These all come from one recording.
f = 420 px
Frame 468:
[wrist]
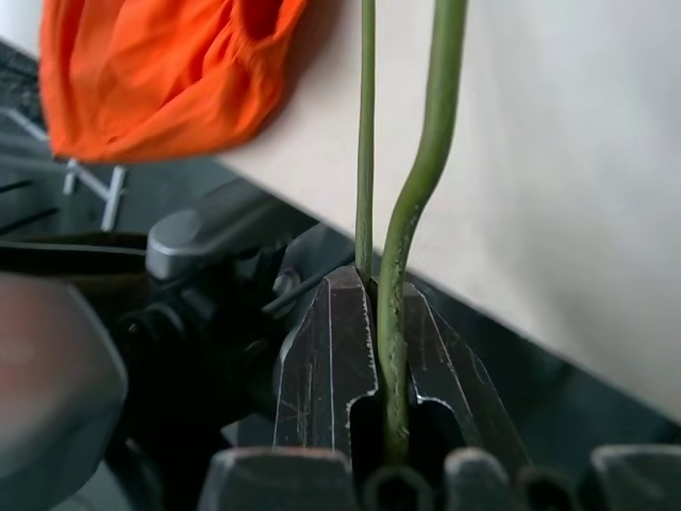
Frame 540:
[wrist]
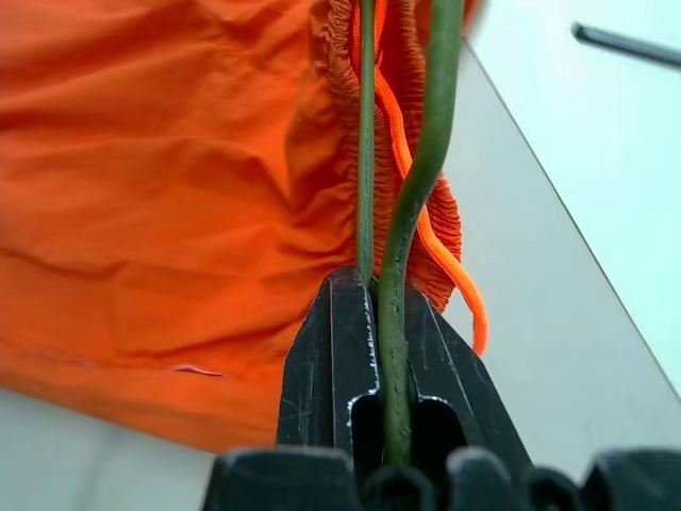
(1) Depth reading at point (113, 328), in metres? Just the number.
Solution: 0.193
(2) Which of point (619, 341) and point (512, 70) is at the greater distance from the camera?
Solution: point (512, 70)
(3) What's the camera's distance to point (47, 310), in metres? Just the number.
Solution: 0.191
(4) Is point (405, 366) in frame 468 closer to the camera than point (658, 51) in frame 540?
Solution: Yes
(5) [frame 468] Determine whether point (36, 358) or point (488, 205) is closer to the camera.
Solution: point (488, 205)
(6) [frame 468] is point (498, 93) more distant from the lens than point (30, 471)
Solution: No
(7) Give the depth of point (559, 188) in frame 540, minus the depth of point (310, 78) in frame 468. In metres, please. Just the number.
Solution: 0.110
